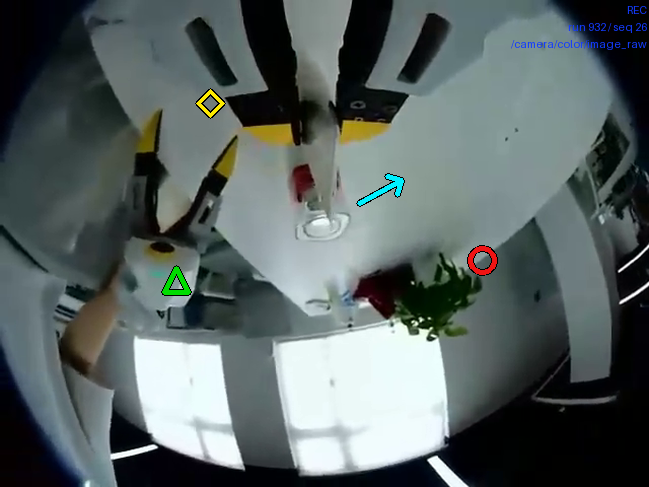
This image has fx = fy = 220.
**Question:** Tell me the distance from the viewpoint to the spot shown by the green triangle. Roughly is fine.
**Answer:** Approx. 6 in

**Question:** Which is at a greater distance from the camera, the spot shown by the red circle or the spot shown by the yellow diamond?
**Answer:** The spot shown by the red circle

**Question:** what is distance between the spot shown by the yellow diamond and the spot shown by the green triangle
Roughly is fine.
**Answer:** Approx. 8 in

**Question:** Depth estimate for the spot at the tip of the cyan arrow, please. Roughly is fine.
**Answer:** Approx. 15 in

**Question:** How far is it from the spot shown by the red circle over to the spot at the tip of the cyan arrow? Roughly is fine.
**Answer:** Approx. 102 in

